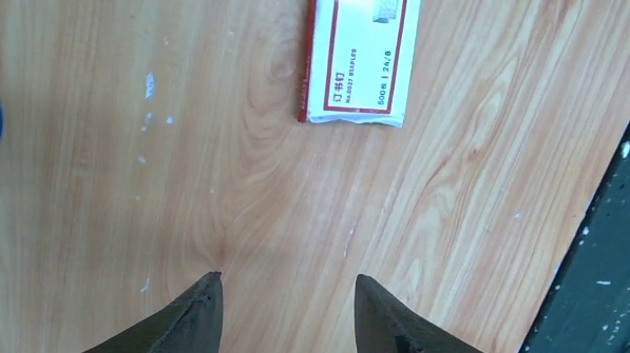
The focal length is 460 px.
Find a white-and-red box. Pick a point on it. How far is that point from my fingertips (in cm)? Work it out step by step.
Where the fingertips would meet: at (287, 284), depth ≈ 14.9 cm
White-and-red box: at (366, 4), depth ≈ 15.8 cm
Forward = object depth - fingertip depth = 15.8 - 14.9 = 0.9 cm
Right of the fingertips ≈ 2.7 cm
Down from the fingertips ≈ -9.6 cm
Straight-line distance = sqrt(forward^2 + right^2 + down^2) = sqrt(0.9^2 + 2.7^2 + (-9.6)^2) = 10.0 cm
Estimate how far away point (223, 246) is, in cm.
19.0
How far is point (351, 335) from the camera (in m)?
0.219
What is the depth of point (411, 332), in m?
0.096
